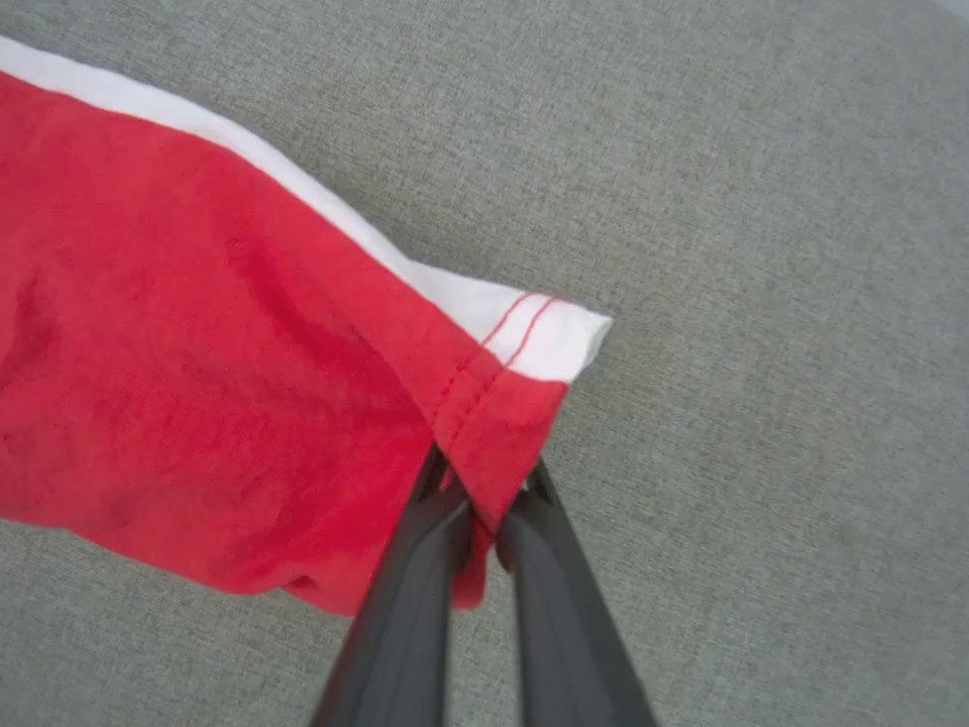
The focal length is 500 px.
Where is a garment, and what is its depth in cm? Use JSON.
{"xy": [143, 342], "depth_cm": 15.4}
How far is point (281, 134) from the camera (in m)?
0.167
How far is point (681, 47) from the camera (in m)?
0.193
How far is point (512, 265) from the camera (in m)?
0.171
